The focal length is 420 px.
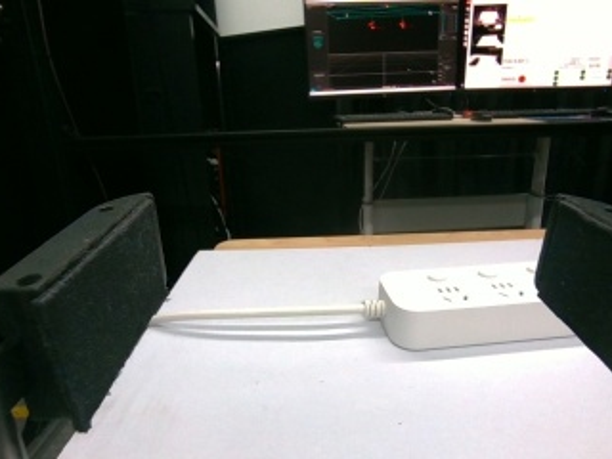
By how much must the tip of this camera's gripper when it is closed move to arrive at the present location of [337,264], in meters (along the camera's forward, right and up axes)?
(0.324, 0.020, -0.031)

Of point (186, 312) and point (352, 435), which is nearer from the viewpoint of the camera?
point (352, 435)

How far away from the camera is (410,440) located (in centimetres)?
20.4

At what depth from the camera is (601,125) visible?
1.156 m

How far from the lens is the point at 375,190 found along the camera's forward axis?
89.57 inches

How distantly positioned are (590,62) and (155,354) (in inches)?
76.21

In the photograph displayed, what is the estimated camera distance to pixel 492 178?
86.67 inches

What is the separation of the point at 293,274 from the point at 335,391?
182 mm

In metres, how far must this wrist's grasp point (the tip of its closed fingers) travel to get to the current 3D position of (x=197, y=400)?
0.174

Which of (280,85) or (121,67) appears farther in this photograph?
(280,85)

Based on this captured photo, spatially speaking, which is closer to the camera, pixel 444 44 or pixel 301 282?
pixel 301 282

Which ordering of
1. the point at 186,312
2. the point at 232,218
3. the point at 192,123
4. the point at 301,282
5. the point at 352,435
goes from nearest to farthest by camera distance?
the point at 352,435
the point at 186,312
the point at 301,282
the point at 192,123
the point at 232,218

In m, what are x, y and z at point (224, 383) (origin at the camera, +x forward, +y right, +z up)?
(0.253, -0.049, -0.094)

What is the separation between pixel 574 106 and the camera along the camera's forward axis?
1944mm

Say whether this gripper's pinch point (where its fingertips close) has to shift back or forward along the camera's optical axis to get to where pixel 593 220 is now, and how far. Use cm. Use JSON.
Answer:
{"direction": "back", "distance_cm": 3.2}

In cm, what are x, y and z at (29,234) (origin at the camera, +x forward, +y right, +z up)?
(122.6, -80.8, -1.4)

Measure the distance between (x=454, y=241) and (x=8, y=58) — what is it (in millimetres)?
1214

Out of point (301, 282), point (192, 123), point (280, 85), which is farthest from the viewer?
point (280, 85)

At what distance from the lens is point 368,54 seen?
64.31 inches

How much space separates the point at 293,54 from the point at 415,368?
1921 mm

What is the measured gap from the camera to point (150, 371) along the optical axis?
26.7 centimetres

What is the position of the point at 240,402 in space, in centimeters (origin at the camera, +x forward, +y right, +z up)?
(23.6, -3.7, -9.9)

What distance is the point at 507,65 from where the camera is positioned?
1.633m

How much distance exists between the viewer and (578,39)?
61.74 inches

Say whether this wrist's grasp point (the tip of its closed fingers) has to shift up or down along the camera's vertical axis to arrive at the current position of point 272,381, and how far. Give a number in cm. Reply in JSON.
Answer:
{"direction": "down", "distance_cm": 8.7}

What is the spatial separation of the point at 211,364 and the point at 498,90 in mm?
1767

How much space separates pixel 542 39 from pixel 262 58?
119.9 centimetres
